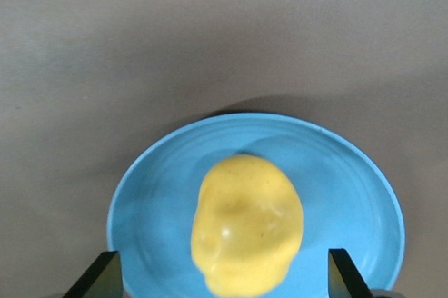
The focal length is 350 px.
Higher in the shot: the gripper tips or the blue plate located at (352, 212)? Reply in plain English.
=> In the shot, the blue plate located at (352, 212) appears higher than the gripper tips.
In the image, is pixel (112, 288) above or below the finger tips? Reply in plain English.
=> Pixel (112, 288) appears below the finger tips in the image.
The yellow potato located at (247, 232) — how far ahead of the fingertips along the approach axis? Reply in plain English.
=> Only counting the approach direction, the yellow potato located at (247, 232) is forward of the fingertip plane by 3.2 centimeters.
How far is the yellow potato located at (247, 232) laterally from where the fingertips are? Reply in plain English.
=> Relative to the jaws, the side-to-side position of the yellow potato located at (247, 232) is 1.1 centimeters to the right.
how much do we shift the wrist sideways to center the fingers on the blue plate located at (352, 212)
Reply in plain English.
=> Taken left-right from the claw, the blue plate located at (352, 212) is located 8.3 centimeters to the right.
